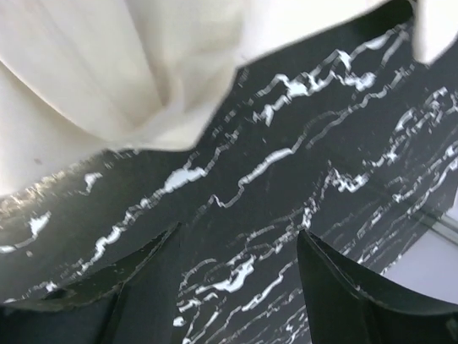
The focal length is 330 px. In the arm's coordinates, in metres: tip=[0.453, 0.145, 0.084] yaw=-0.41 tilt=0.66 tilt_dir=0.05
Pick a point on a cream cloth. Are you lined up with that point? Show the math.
Cream cloth: at (88, 67)
Going straight down, the gripper lands at: (175, 165)
Offset right in the image ~ -0.038 m
Offset up in the image ~ 0.068 m
Image right, in the arm's axes = (cos(yaw), sin(yaw)) = (cos(-0.41), sin(-0.41)) = (0.917, -0.399)
Image up, in the arm's axes = (-sin(yaw), cos(yaw)) = (0.399, 0.917)
Move = offset right * image right + offset up * image up = -0.038 * (0.917, -0.399) + 0.068 * (0.399, 0.917) = (-0.008, 0.078) m
Goal = tip + move = (0.453, 0.145) + (-0.008, 0.078) = (0.445, 0.223) m
Length of the move = sqrt((-0.008)**2 + 0.078**2) = 0.078 m
Lined up (within 0.02 m)? 0.078 >= 0.02, so no
